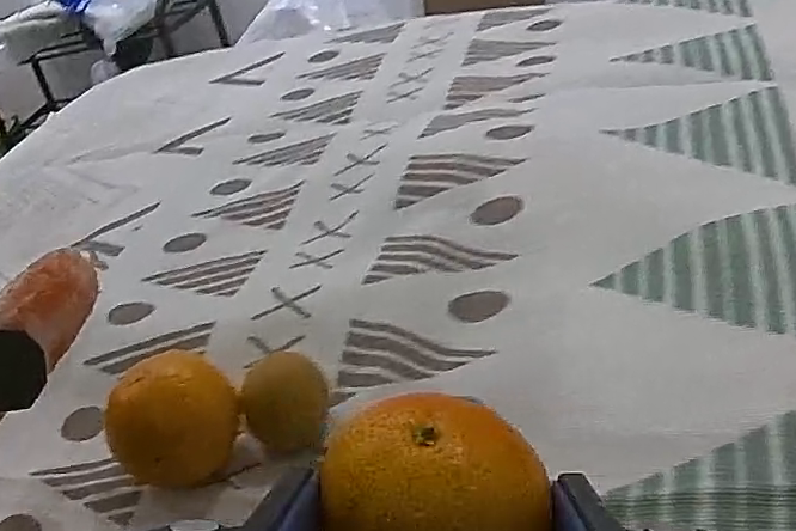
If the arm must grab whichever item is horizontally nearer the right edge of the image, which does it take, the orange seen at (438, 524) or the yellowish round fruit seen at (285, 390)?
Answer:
the orange
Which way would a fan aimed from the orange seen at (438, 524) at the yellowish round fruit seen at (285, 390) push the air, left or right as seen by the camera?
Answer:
left
